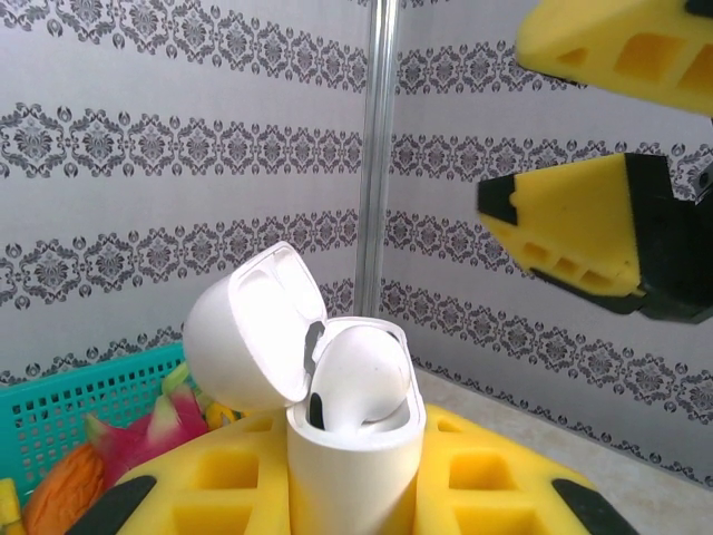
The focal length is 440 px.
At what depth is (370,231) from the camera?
82.3cm

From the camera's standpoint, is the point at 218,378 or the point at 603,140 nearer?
the point at 218,378

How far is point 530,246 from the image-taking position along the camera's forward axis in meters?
0.169

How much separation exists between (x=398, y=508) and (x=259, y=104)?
0.627 m

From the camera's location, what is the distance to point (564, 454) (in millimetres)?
531

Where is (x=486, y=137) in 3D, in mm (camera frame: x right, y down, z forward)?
(210, -204, 667)

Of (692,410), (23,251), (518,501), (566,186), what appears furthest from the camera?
(692,410)

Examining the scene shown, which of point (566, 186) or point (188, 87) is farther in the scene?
point (188, 87)

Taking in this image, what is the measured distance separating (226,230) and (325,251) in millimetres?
209

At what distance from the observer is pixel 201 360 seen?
61 millimetres

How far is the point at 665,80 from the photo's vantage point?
0.308 ft

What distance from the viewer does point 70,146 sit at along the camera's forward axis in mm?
454

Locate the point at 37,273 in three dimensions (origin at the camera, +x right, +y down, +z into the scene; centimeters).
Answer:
(-32.7, 0.3, 45.5)

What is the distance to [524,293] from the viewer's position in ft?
2.199

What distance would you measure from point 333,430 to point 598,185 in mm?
150

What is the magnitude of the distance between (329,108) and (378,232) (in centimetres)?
24.0

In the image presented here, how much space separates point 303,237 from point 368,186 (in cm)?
16.6

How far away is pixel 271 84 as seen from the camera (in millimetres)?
621

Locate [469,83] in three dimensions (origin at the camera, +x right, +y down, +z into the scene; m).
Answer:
(0.185, -0.288, 0.668)

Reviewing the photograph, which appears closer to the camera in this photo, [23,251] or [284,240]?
[23,251]

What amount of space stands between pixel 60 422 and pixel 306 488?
49.3cm

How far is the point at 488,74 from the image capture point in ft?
2.122

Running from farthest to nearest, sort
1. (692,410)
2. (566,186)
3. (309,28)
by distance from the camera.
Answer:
(309,28), (692,410), (566,186)
